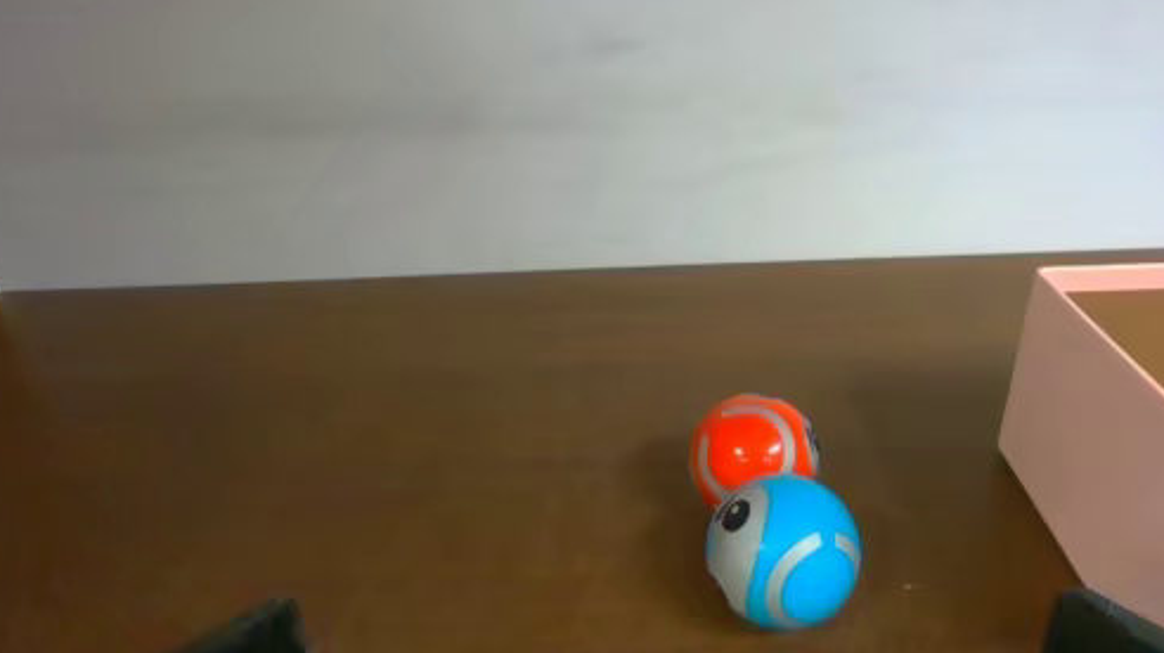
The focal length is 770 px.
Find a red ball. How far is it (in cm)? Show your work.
Position in the image: (755, 443)
Endpoints: (692, 461), (810, 425)
Span in pixels = √((810 - 692)² + (461 - 425)²) = 123 px
True span ≈ 5.4 cm
Distance from the camera = focal length · true span / span in pixels = 770 · 5.4 / 123 = 33.8 cm
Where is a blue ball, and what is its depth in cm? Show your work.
Position in the image: (781, 540)
Endpoints: (783, 476), (783, 628)
Span in pixels = 628 - 476 = 152 px
True span ≈ 5.5 cm
Distance from the camera = focal length · true span / span in pixels = 770 · 5.5 / 152 = 27.9 cm
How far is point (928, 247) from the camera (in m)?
0.629
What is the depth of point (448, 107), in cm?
56.4
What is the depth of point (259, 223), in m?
0.603
